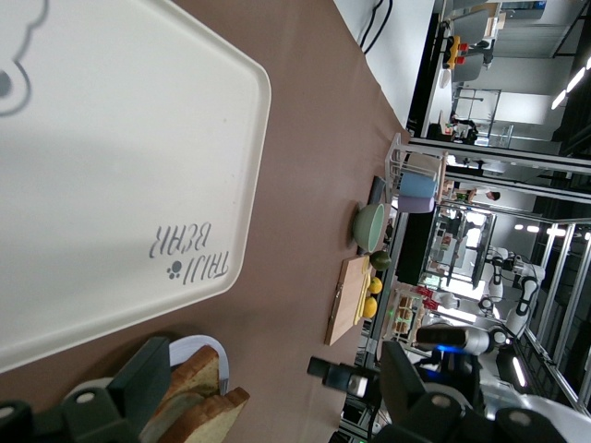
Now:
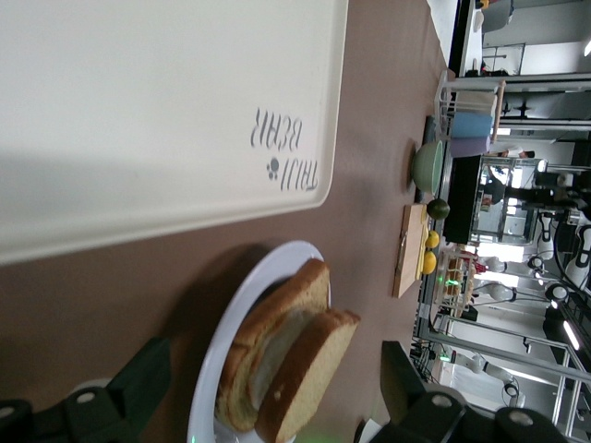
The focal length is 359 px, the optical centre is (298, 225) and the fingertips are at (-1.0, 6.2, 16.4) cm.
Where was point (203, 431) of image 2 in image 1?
out of view
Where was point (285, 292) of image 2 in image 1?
[171, 381]
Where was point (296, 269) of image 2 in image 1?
[188, 357]
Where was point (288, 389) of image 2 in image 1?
out of view
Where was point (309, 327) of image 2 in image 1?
[179, 420]
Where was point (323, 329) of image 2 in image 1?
[187, 427]
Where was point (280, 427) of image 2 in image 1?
out of view
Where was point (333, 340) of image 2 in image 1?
[202, 432]
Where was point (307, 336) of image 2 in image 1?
[172, 431]
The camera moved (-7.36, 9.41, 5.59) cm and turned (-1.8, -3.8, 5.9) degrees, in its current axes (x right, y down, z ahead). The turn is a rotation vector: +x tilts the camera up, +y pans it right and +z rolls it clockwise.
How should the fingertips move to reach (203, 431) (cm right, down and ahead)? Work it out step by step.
In image 1: out of view, so can't triangulate
Depth ≈ 23.0 cm
Right of the camera = (x − centre x) × depth / focal length = (203 − 298) × 23.0 / 359 = -6.1 cm
Down from the camera = (y − centre y) × depth / focal length = (431 − 225) × 23.0 / 359 = 13.2 cm
Offset = (right, down, depth) − fingertips = (-6.1, 13.2, 23.0) − (-1.0, 6.2, 16.4) = (-5.1, 7.0, 6.6) cm
Between the fingers? no
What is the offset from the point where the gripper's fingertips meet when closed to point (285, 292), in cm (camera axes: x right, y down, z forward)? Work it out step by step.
In image 1: (171, 381)
Lens distortion: small
Corrected for the turn = (171, 381) rotated by (1.8, 3.8, -5.9) degrees = (214, 376)
Parallax in y = 376 − 292 = 84 px
Pixels from centre = 376 − 225 = 151 px
Depth = (focal length × move down − pixels from centre × move ahead) / parallax = (359 × 9.41 − 151 × 5.59) / 84 = (3378.19 − 844.09) / 84 = 2534.1 / 84 = 30.2 cm
Right of the camera = (x − centre x) × depth / focal length = (285 − 298) × 30.2 / 359 = -1.1 cm
Down from the camera = (y − centre y) × depth / focal length = (292 − 225) × 30.2 / 359 = 5.6 cm
Offset = (right, down, depth) − fingertips = (-1.1, 5.6, 30.2) − (-1.0, 6.2, 16.4) = (-0.1, -0.6, 13.8) cm
Between the fingers? no
